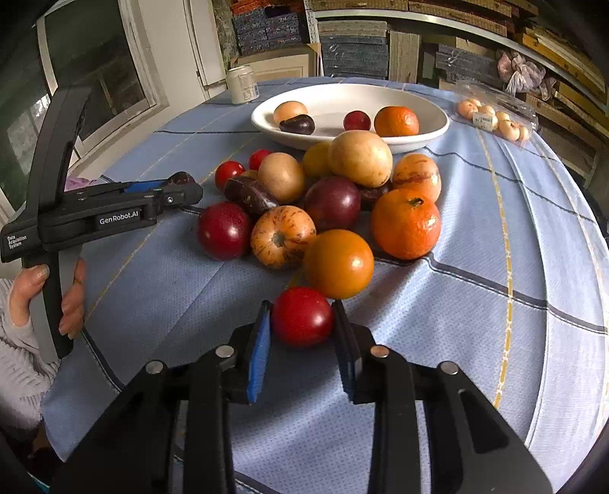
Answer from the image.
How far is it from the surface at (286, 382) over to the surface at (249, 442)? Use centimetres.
3.9 centimeters.
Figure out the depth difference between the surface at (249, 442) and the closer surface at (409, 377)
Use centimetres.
2.4 centimeters.
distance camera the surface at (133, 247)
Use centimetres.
18.9 centimeters.
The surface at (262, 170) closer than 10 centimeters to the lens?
No.
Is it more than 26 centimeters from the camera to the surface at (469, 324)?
No.
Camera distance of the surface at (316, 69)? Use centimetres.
104.8 centimeters.
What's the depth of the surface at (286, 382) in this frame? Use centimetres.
10.6 centimeters.
